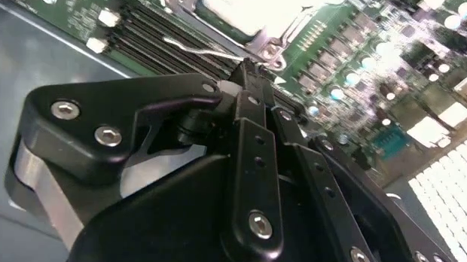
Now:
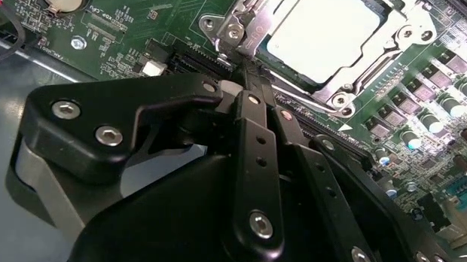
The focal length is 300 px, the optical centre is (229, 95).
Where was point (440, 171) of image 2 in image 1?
[366, 124]
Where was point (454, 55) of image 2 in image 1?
[362, 14]
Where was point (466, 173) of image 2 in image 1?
[383, 123]
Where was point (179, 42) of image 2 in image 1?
out of view
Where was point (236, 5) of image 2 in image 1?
out of view
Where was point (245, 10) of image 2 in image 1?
out of view
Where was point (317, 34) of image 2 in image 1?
out of view
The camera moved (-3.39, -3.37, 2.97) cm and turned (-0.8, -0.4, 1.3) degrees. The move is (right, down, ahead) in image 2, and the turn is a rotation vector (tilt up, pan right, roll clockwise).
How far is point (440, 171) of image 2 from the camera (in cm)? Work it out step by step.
In image 1: (366, 124)
Lens distortion: small
Corrected for the turn = (366, 124) rotated by (0.8, 0.4, -1.3) degrees = (369, 117)
Parallax in x = 369 − 440 = -71 px
Pixels from centre = 369 − 229 = 140 px
Depth = (focal length × move right − pixels from centre × move ahead) / parallax = (300 × (-3.39) − 140 × 2.97) / (-71) = (-1017 − 415.8) / (-71) = -1432.8 / (-71) = 20.2 cm
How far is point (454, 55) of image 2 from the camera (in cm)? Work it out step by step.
In image 1: (362, 14)
Lens distortion: small
Corrected for the turn = (362, 14) rotated by (0.8, 0.4, -1.3) degrees = (363, 6)
Parallax in x = 363 − 454 = -91 px
Pixels from centre = 363 − 229 = 134 px
Depth = (focal length × move right − pixels from centre × move ahead) / parallax = (300 × (-3.39) − 134 × 2.97) / (-91) = (-1017 − 397.98) / (-91) = -1414.98 / (-91) = 15.5 cm
